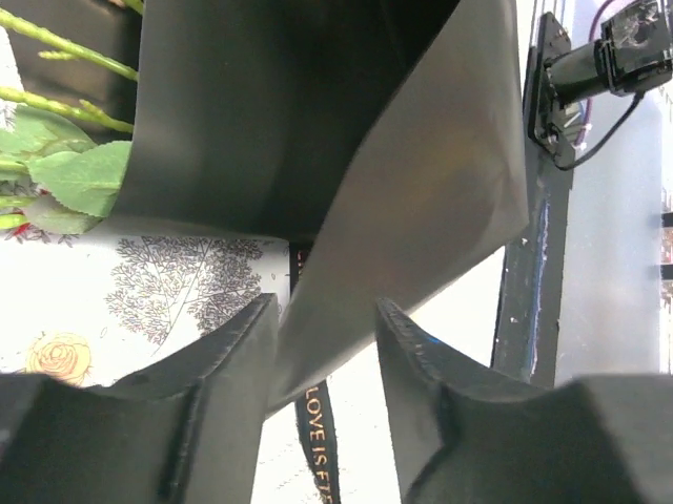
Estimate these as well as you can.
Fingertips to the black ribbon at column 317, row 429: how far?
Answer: 15.5 centimeters
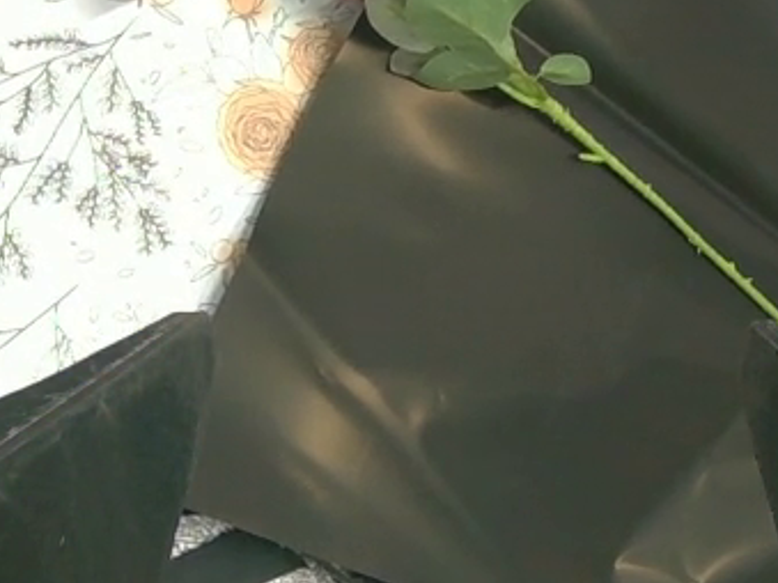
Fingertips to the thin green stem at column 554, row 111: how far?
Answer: 29.0 centimeters
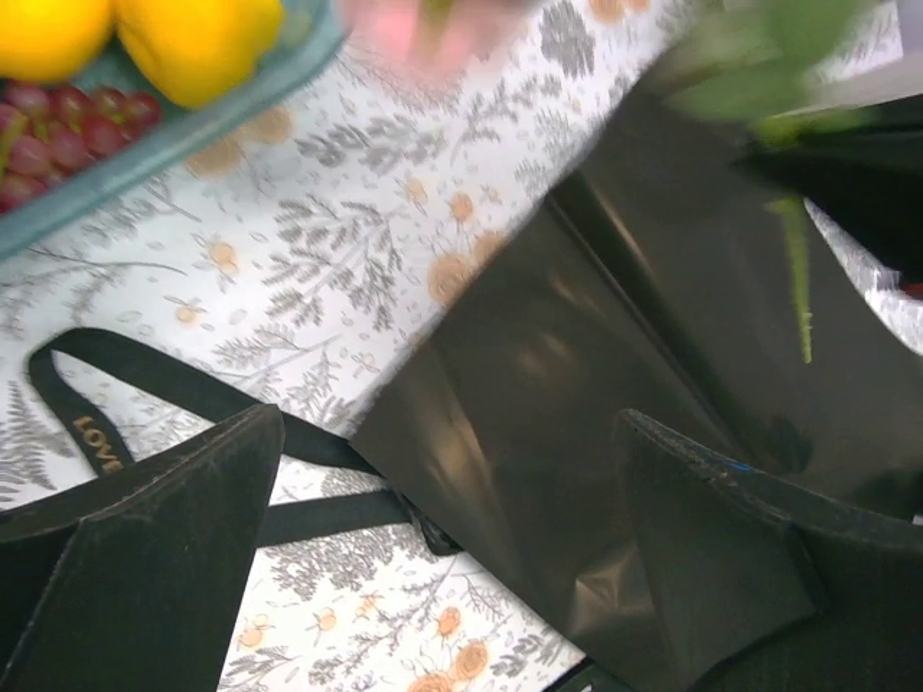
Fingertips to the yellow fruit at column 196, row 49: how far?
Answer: 23.5 centimeters
